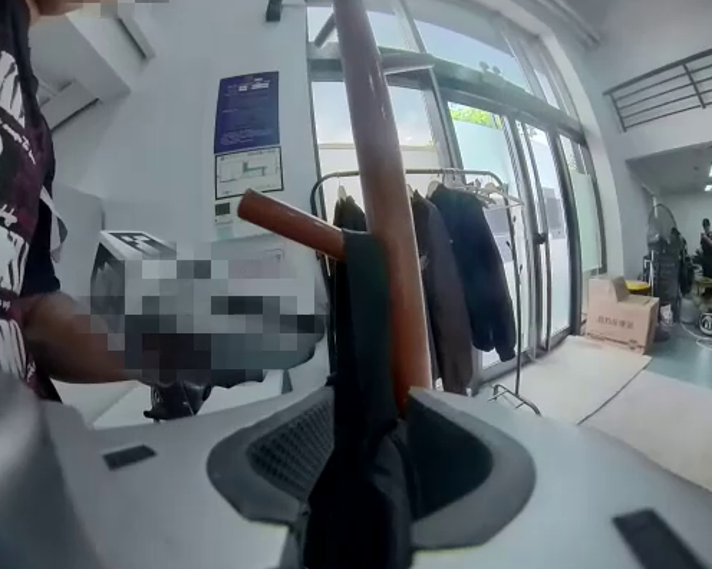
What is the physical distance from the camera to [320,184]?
2.851ft

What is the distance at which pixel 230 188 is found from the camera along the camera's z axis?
0.81 m

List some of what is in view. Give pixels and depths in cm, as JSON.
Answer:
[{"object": "blue poster", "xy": [244, 114], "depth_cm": 78.9}]

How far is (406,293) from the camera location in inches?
5.01

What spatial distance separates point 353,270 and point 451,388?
32.79 inches

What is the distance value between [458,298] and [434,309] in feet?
0.37

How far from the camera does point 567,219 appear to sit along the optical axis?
166.7cm

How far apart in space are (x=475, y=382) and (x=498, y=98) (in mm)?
2525

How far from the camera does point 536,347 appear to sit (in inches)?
64.04

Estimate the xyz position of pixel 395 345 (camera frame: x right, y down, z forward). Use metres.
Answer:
(0.024, 0.037, 0.127)

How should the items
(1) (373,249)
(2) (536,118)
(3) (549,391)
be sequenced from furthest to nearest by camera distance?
1. (2) (536,118)
2. (3) (549,391)
3. (1) (373,249)

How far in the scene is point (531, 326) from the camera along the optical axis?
5.269 ft

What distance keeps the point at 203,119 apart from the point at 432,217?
113.0 cm

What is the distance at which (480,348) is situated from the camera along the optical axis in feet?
2.53

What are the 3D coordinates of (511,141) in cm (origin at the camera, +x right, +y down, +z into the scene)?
(135.9, -128.2, 143.7)

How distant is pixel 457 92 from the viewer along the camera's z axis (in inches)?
51.48

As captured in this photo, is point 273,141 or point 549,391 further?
point 549,391

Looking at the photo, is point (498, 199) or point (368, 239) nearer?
point (368, 239)
